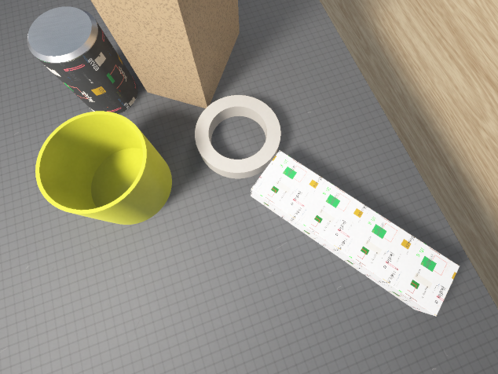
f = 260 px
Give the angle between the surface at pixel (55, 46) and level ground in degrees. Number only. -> 0
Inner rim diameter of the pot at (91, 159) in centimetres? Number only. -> 10.0
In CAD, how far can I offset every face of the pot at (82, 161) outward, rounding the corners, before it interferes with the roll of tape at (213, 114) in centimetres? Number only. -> 4.5
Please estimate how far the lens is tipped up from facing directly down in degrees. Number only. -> 16
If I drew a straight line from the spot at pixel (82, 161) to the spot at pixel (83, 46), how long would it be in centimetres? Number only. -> 12.6
